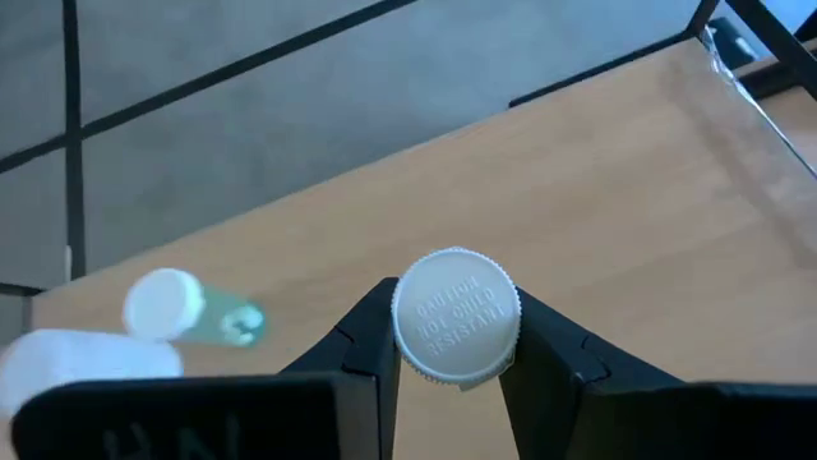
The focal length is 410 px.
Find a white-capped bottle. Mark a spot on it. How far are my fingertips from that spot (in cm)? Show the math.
Where the fingertips would meet: pixel (450, 306), depth: about 11.0 cm
White-capped bottle: pixel (456, 317), depth: about 8.4 cm
Forward = object depth - fingertip depth = 8.4 - 11.0 = -2.6 cm
Right of the fingertips: about -0.1 cm
Down from the fingertips: about -0.2 cm
Distance = sqrt(forward^2 + right^2 + down^2) = sqrt((-2.6)^2 + (-0.1)^2 + (-0.2)^2) = 2.6 cm
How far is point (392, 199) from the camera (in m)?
0.219
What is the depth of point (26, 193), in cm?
159.9
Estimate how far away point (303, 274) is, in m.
0.213
